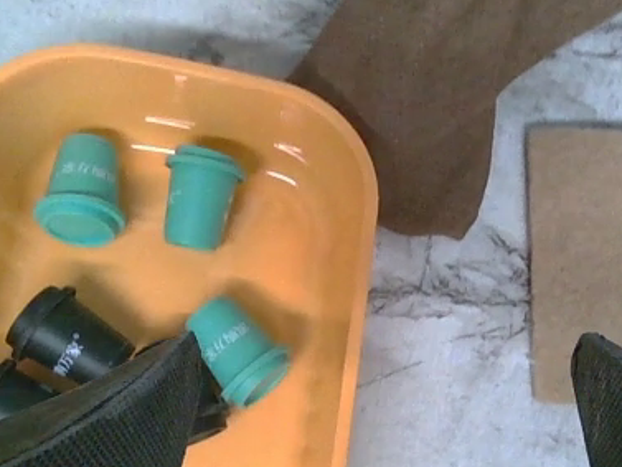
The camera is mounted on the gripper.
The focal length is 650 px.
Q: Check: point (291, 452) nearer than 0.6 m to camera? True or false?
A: true
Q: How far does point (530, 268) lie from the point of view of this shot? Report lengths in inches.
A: 13.1
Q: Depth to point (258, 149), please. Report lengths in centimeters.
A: 32.0
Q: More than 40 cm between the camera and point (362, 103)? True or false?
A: false
